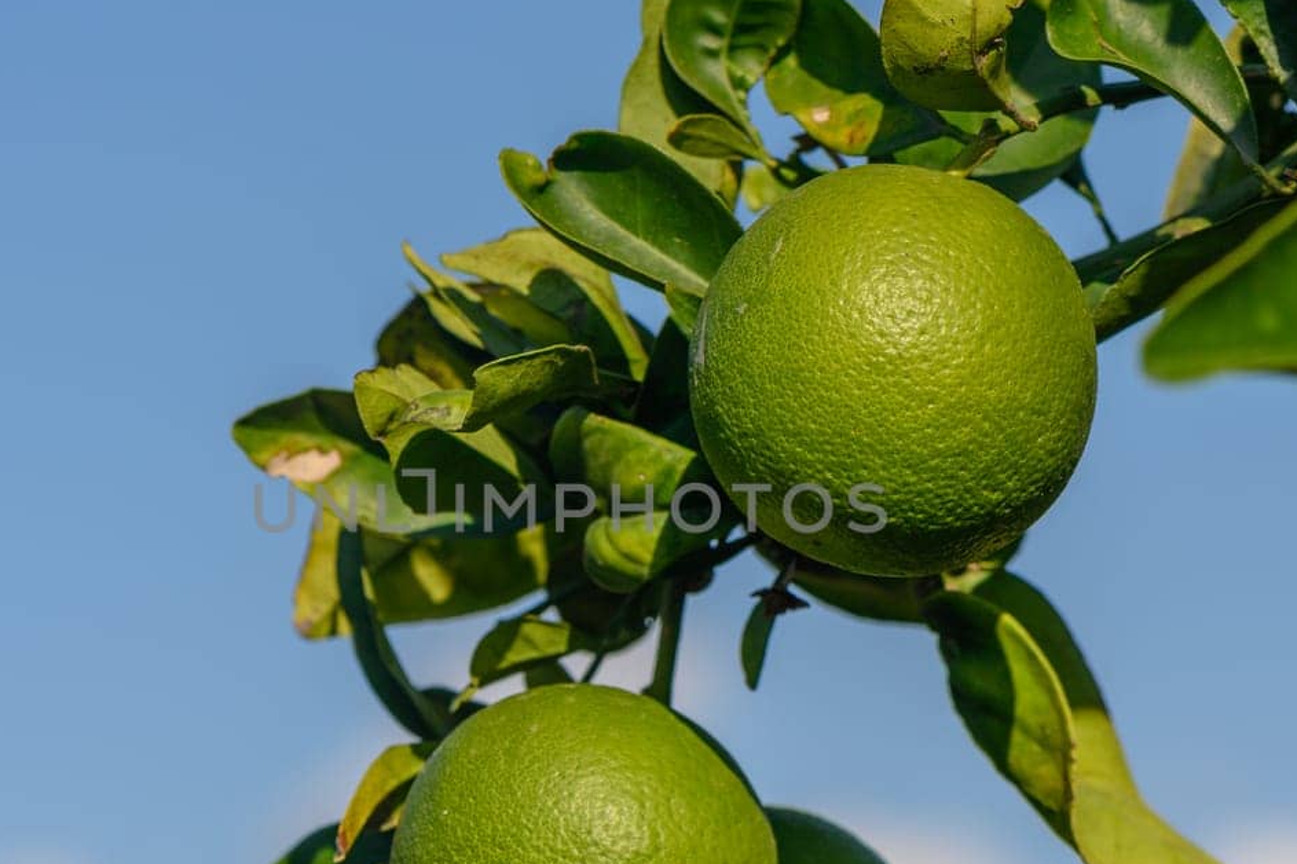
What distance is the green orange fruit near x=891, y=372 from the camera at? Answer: 20.6 inches
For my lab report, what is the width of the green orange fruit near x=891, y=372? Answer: 2.7 inches
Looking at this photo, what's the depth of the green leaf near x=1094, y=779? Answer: 23.4 inches
